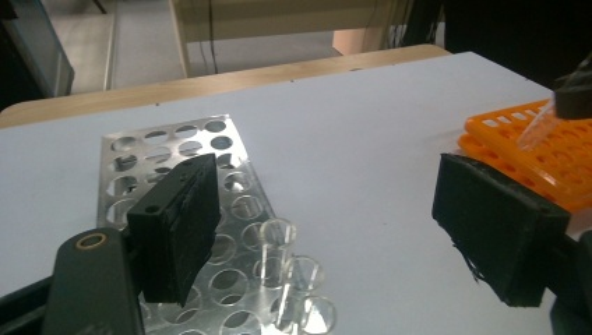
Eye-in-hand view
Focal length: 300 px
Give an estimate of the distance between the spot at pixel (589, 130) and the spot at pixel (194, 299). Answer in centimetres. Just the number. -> 41.7
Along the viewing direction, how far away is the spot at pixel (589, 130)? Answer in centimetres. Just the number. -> 32.2
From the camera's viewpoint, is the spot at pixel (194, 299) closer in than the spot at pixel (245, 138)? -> yes
